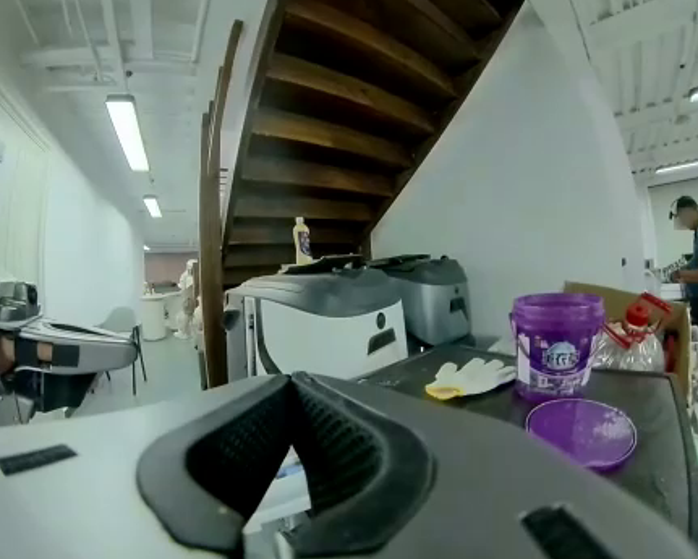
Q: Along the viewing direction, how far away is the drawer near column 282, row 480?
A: 307 millimeters
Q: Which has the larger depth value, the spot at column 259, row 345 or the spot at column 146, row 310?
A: the spot at column 146, row 310
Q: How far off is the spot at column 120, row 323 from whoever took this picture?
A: 1805 millimeters
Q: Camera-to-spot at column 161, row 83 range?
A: 1182 millimeters
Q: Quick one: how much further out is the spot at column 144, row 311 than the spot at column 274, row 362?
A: 2412 millimeters
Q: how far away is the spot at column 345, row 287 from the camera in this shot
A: 731 millimeters
